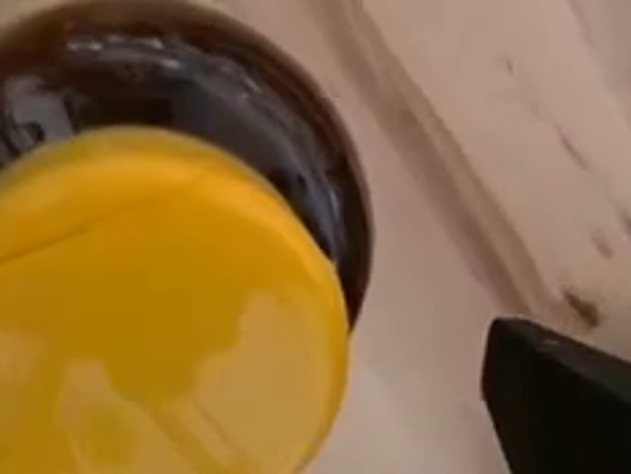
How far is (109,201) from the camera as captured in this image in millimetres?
86

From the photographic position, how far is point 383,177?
240 millimetres

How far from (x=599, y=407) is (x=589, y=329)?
186mm

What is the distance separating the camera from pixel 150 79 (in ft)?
0.362

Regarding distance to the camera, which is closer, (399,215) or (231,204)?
(231,204)

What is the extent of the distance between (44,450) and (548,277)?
194mm

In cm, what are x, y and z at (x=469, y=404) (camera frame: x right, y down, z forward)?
(4.3, 4.8, 27.1)

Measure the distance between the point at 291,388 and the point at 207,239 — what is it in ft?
0.063

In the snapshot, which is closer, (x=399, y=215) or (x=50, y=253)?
(x=50, y=253)

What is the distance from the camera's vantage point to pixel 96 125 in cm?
10.8

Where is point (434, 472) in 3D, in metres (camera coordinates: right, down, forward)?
(0.033, 0.070, 0.277)

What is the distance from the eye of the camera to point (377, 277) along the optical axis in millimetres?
249

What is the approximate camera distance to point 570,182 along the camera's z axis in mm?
253

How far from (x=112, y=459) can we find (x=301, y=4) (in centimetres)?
15.1

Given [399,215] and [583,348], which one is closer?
[583,348]

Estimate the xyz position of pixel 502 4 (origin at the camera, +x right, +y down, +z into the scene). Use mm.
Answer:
(45, -58, 231)

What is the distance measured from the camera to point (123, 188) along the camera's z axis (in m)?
0.086

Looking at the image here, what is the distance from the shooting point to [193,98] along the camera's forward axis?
11.1 centimetres

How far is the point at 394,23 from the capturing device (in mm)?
226

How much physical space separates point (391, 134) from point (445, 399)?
0.269ft

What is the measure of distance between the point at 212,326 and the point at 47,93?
0.040 meters
